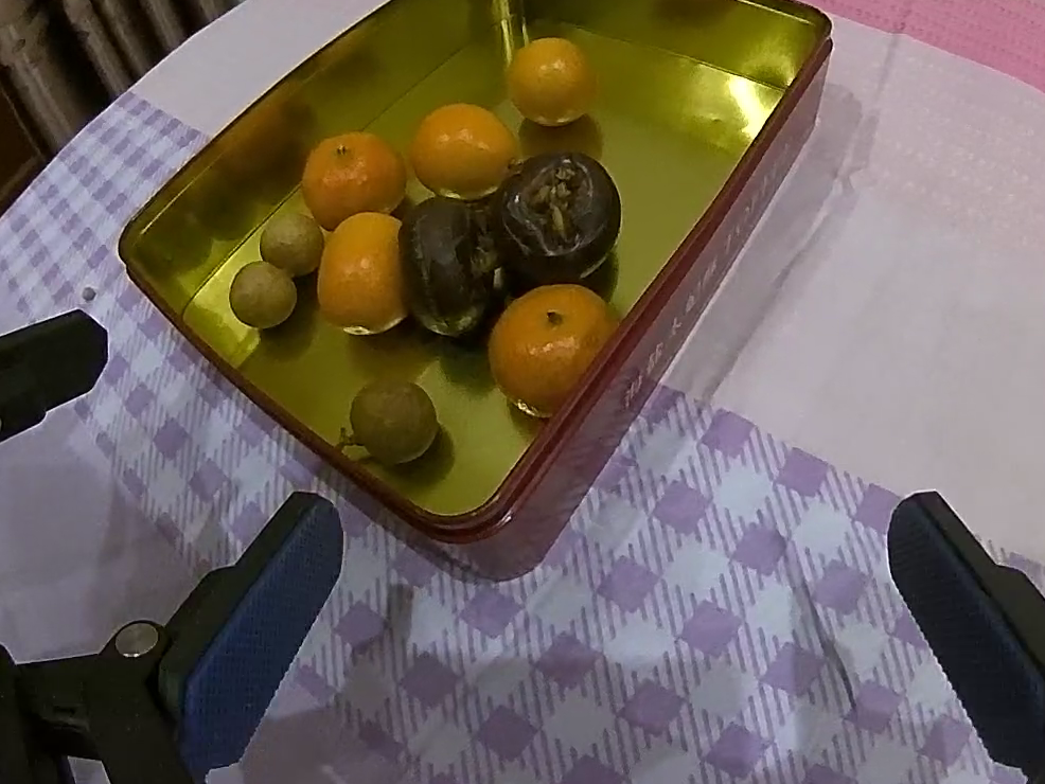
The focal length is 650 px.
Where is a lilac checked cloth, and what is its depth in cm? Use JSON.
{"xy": [639, 711], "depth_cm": 14.3}
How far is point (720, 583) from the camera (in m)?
0.163
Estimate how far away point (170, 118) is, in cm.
29.7
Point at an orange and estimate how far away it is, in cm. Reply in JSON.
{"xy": [556, 328], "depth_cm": 17.4}
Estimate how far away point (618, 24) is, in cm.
29.5
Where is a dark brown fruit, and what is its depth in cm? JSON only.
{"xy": [556, 209], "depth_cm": 18.0}
